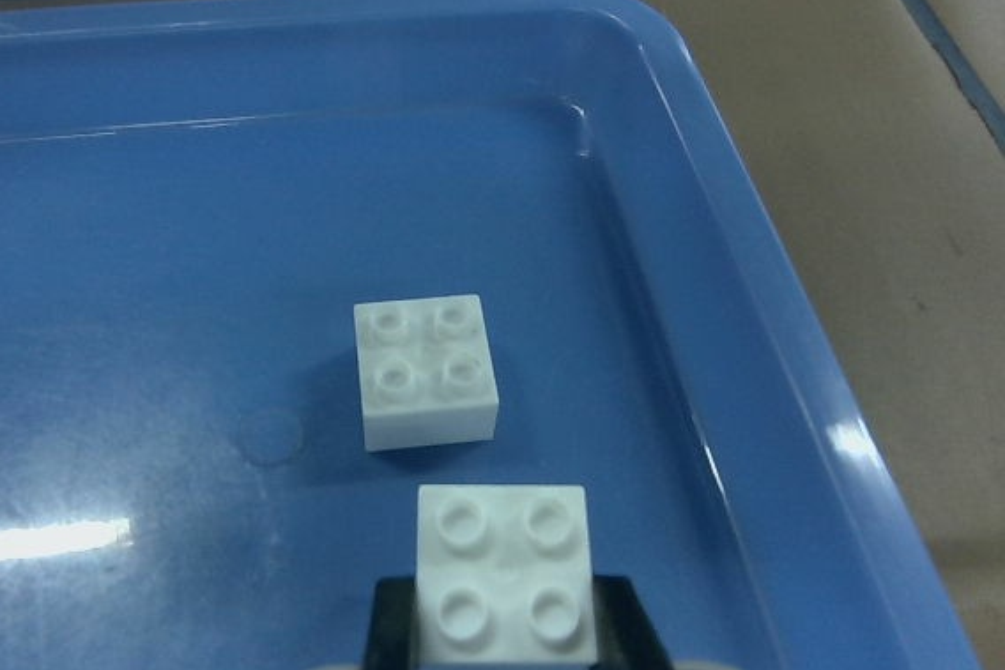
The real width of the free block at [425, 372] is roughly 0.031 metres.
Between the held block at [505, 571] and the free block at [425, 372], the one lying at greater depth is the free block.
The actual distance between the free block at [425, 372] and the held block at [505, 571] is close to 0.061 metres.
